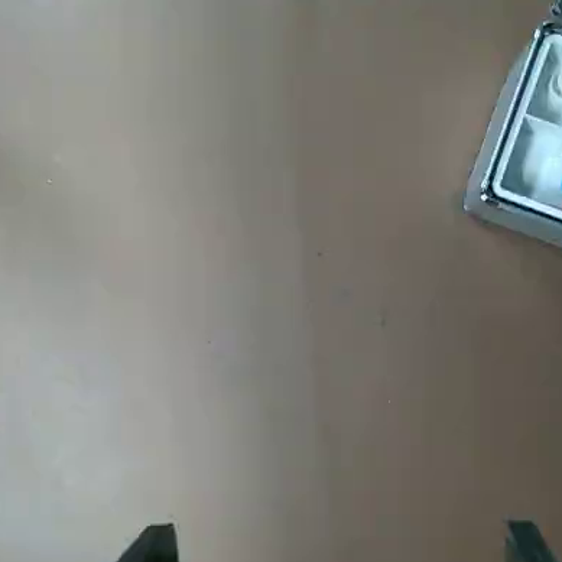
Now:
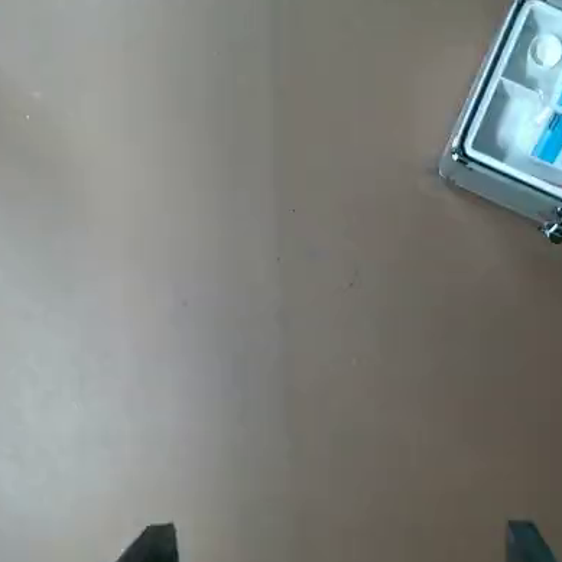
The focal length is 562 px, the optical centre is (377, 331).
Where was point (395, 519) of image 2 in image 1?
[440, 557]
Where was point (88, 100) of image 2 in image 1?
[108, 160]
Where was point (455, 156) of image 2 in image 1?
[484, 197]
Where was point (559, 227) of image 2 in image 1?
out of view
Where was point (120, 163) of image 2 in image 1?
[143, 220]
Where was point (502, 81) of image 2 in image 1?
[526, 118]
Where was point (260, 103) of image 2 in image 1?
[280, 150]
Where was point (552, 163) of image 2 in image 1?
out of view
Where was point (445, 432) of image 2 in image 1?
[486, 467]
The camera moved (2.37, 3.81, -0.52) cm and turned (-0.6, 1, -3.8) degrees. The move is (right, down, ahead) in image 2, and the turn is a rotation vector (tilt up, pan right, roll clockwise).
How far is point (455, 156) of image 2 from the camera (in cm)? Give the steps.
Match in image 1: (484, 197)
Lens distortion: small
Without the rotation = (484, 197) rotated by (0.6, -1, 3.8) degrees = (483, 198)
Disparity in y = 198 - 156 = 42 px
Pixels from centre = 198 - 331 = -133 px
Depth = (focal length * move down - pixels from centre * move ahead) / disparity = (562 * 3.81 - (-133) * (-0.52)) / 42 = (2141.22 - 69.16) / 42 = 2072.06 / 42 = 49.3 cm
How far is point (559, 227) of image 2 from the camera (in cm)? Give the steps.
Match in image 1: out of view, so can't triangulate
Depth ~ 51.4 cm
